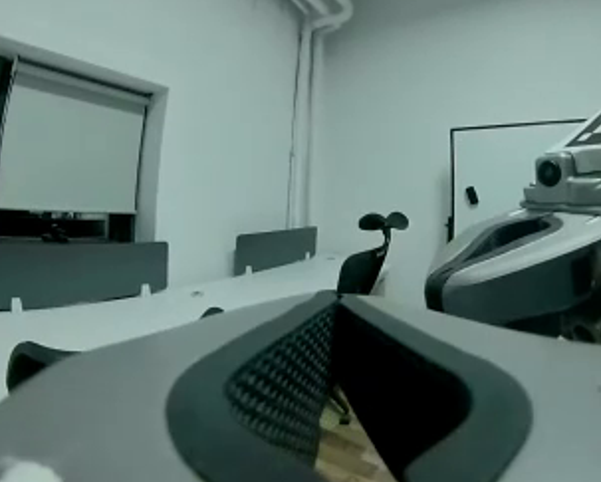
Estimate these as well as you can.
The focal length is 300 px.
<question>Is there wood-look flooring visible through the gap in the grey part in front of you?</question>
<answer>Yes, a patch of wood-look floor can be seen through the gap.</answer>
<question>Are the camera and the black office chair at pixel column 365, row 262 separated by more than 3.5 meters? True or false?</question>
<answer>false</answer>
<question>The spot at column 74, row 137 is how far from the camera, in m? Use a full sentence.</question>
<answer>The z-distance from the camera to the spot at column 74, row 137 is 1.23 meters.</answer>
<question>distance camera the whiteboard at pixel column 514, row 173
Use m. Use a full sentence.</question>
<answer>The image puts the whiteboard at pixel column 514, row 173 at a depth of 1.53 meters.</answer>
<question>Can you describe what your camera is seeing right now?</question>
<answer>I see an office with white walls, long white desks with dark dividers, a black chair, a window with its blind lowered and a board on the wall, with grey and black machine parts close to the camera.</answer>
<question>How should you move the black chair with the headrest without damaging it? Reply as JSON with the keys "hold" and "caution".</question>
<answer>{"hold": "the sturdy frame of the backrest", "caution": "push it slowly and don't pull on the headrest"}</answer>
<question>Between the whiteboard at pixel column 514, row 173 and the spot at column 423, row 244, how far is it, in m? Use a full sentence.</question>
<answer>The distance of the spot at column 423, row 244 from the whiteboard at pixel column 514, row 173 is about 0.83 meters.</answer>
